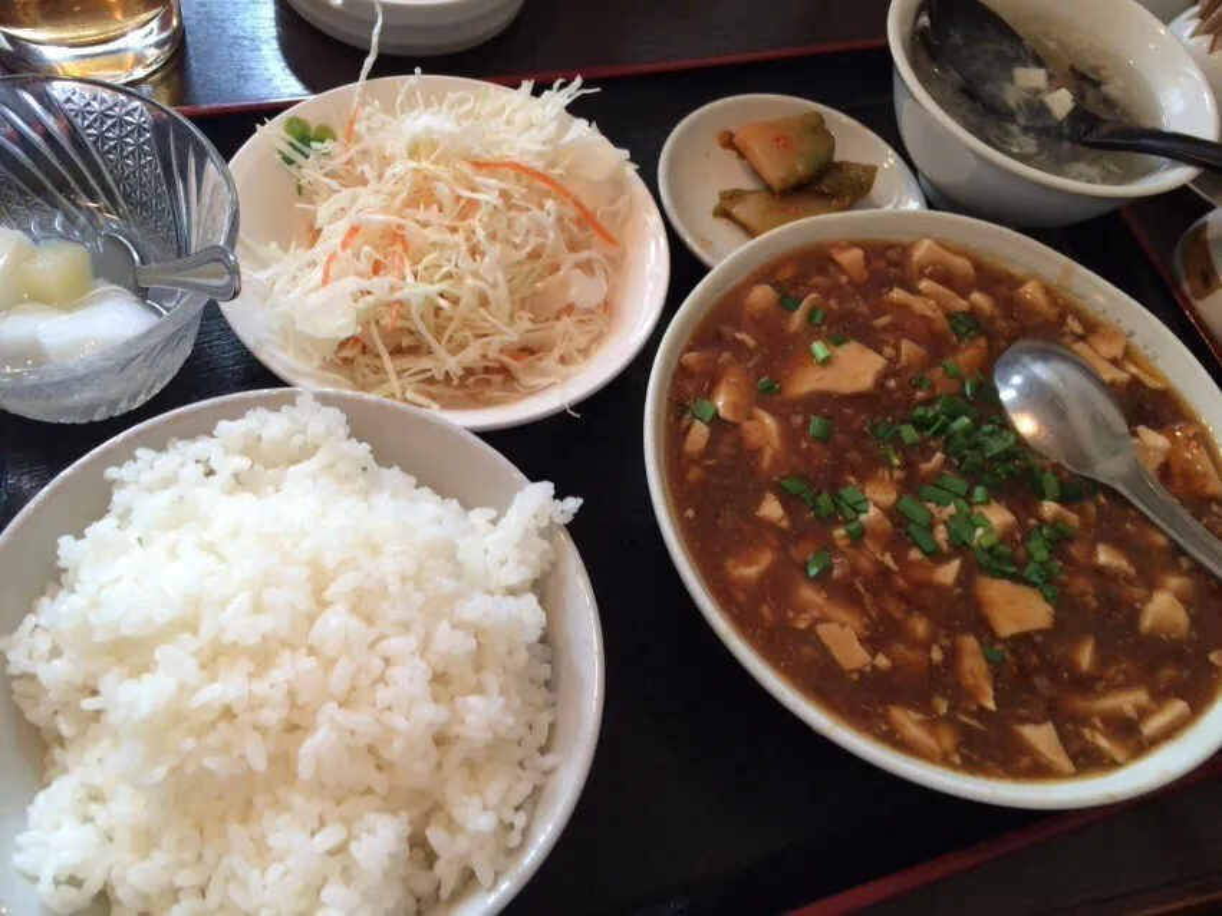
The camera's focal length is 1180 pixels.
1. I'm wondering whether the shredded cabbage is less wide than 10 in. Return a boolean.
True
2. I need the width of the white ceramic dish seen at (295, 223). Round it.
I'd say 6 in.
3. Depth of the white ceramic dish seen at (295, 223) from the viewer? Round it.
I'd say 17 in.
